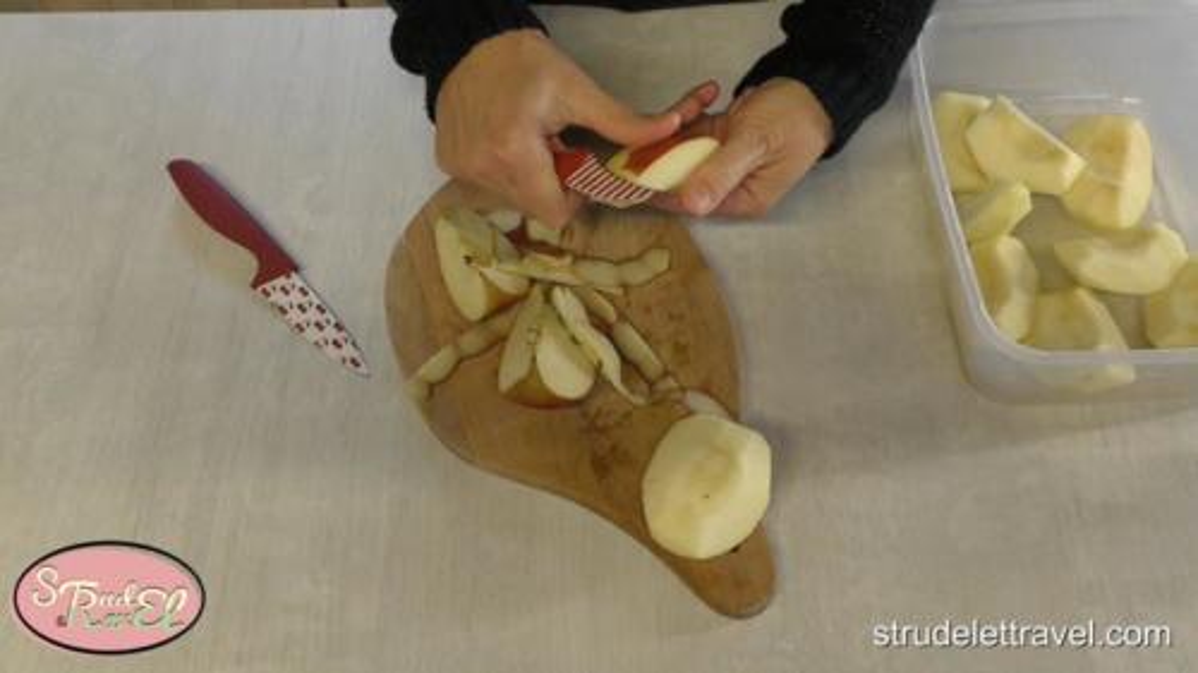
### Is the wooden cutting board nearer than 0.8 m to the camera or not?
No

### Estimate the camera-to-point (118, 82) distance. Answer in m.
1.29 m

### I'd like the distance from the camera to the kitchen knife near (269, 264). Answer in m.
1.17 m

